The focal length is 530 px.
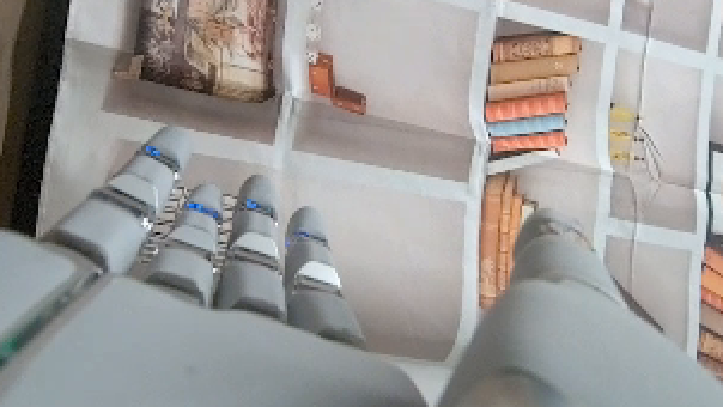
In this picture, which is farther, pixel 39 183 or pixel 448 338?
pixel 448 338

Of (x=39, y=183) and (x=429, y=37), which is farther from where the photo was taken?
(x=429, y=37)

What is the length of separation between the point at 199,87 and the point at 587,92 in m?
0.419

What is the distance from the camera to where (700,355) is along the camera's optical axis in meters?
0.635

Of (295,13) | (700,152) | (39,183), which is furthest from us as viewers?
(700,152)

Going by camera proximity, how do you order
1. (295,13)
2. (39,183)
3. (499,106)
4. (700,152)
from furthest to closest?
(700,152) > (499,106) > (295,13) > (39,183)

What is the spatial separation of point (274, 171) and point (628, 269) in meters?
0.410

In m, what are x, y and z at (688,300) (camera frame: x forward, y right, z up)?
(0.628, 0.383, -0.104)

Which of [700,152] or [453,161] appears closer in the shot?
[453,161]

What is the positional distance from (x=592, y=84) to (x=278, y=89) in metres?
0.357

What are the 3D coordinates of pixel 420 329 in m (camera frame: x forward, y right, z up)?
(0.529, 0.058, -0.114)

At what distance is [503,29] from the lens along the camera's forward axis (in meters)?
0.567

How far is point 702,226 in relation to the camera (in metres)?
0.637

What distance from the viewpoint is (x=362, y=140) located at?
0.506m

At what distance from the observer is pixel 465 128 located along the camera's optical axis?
0.547m

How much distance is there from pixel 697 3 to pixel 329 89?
1.546 feet

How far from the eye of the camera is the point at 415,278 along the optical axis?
52.0cm

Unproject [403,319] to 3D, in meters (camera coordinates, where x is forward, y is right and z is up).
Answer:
(0.522, 0.041, -0.104)

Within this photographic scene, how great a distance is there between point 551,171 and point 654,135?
14.9 cm

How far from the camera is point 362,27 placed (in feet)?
1.716

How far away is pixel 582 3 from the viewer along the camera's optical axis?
59.1 cm

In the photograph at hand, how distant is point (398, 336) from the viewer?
0.525 metres
